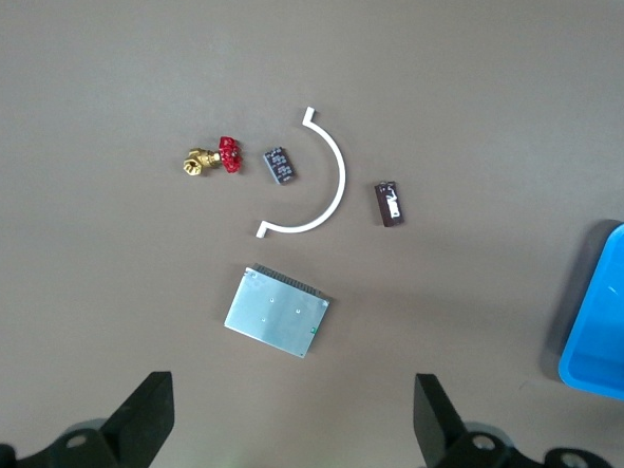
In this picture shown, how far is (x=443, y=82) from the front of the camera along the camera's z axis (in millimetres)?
572

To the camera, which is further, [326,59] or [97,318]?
[97,318]

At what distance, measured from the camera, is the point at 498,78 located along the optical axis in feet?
1.863

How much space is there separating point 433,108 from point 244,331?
1.389 feet

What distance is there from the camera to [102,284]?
643 mm

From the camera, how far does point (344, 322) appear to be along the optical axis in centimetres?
63.7

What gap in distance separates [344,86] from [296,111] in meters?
0.077

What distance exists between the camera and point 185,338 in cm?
65.2

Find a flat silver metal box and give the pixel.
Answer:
[278, 312]

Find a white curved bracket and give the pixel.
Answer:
[342,175]

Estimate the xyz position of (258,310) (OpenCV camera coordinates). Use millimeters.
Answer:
(-79, 112, 601)

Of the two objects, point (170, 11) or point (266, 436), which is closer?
point (170, 11)

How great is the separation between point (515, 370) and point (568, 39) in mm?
491

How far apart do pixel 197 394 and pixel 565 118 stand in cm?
70.0

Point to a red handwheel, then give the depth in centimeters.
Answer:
(230, 155), 56.1 centimeters

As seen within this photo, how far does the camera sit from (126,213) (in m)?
0.623

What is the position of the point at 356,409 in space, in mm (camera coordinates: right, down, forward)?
(73, 286, 660)

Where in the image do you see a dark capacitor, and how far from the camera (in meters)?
(391, 203), 0.582 meters

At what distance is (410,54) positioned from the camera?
0.568 metres

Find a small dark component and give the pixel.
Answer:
[282,165]

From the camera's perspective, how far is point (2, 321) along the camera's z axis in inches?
26.00

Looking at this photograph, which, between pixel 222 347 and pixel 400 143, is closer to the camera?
pixel 400 143
